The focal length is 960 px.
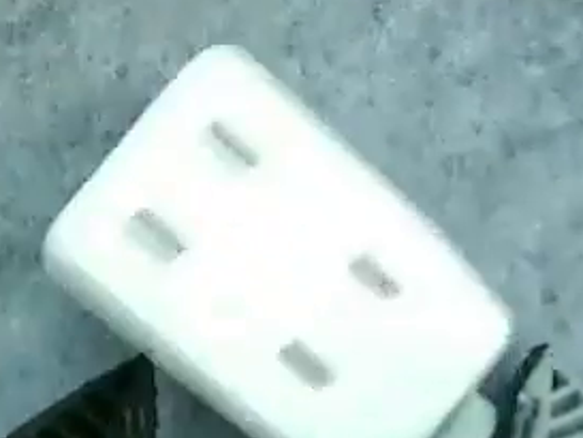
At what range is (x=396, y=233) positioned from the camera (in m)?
0.107

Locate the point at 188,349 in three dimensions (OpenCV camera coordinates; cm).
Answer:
(-1.1, 1.4, 10.4)

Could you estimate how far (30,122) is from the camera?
0.116 metres

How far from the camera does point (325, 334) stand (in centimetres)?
10.5

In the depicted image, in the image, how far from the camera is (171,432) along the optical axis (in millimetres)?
112

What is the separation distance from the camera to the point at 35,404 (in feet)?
0.364

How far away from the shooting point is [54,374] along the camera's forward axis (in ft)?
0.365

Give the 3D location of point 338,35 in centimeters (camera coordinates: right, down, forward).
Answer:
(0.5, -2.2, 11.6)

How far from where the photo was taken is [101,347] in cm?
11.2

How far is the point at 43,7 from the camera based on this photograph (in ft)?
0.388

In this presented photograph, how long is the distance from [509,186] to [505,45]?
0.054ft

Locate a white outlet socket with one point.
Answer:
(265, 274)
